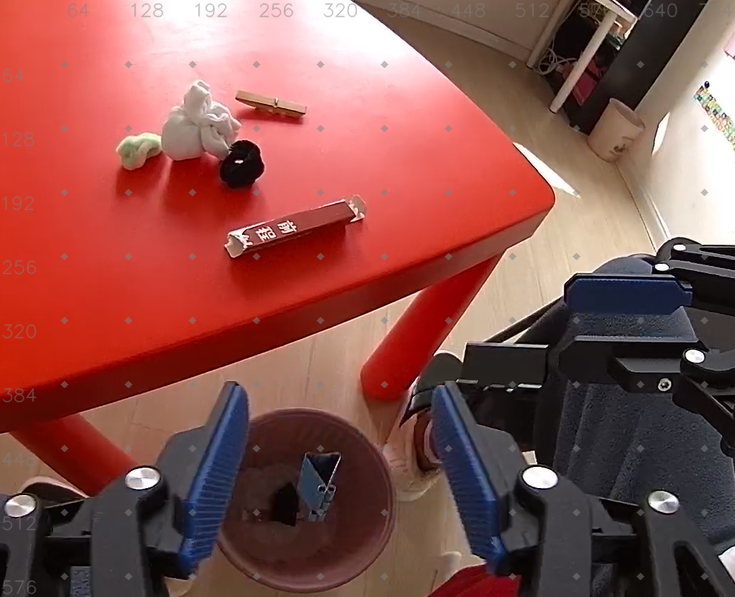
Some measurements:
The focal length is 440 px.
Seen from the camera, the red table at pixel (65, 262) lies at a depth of 0.207 meters.
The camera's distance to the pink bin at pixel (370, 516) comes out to 0.483 meters.
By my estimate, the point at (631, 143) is 1.523 meters from the camera.
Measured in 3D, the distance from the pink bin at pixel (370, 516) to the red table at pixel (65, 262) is 0.436 meters.
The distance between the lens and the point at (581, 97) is 1.601 meters.
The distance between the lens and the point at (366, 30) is 0.483 meters.
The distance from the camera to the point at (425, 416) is 0.643 meters.
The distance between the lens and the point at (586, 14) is 1.586 meters.
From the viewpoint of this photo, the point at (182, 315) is 0.216 meters away.
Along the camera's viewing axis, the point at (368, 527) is 0.474 meters out.
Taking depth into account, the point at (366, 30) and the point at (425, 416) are 0.553 meters apart.
